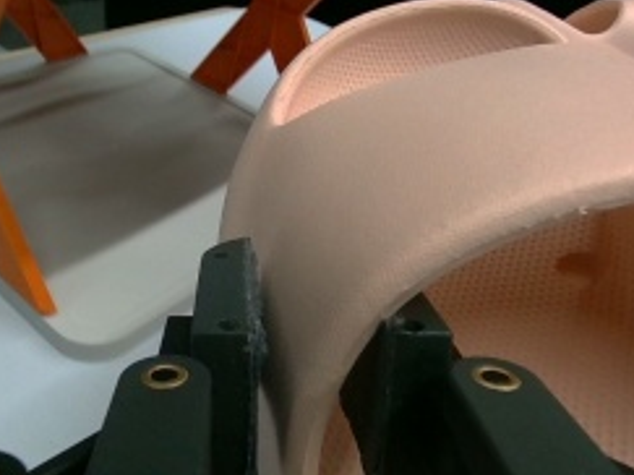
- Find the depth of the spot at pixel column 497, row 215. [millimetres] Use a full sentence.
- The spot at pixel column 497, row 215 has a depth from the camera of 74 mm.
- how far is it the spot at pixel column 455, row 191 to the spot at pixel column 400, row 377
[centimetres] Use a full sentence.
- The direct distance between the spot at pixel column 455, row 191 and the spot at pixel column 400, row 377 works out to 2.5 cm.
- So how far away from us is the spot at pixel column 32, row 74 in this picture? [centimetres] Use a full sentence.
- The depth of the spot at pixel column 32, row 74 is 40.7 cm.
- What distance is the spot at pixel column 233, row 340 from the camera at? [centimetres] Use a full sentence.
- The camera is separated from the spot at pixel column 233, row 340 by 7.5 cm.
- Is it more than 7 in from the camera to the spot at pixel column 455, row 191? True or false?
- False
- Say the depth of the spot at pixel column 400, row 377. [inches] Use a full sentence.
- The spot at pixel column 400, row 377 sits 3.0 in from the camera.
